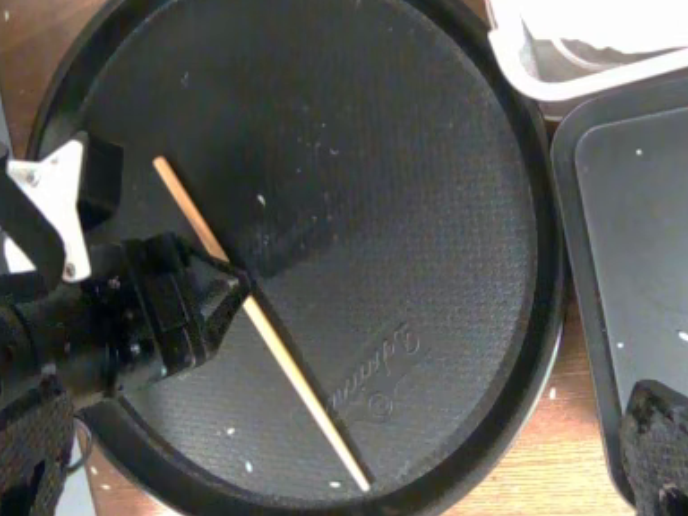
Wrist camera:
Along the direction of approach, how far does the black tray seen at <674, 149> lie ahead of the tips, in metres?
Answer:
The black tray seen at <674, 149>: 0.184 metres.
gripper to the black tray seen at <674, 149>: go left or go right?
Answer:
That's right.
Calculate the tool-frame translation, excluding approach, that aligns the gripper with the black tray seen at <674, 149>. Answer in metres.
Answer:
You'd move 0.153 metres to the right and 0.021 metres down.
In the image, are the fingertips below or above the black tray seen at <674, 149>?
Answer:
The fingertips appear below the black tray seen at <674, 149> in the image.
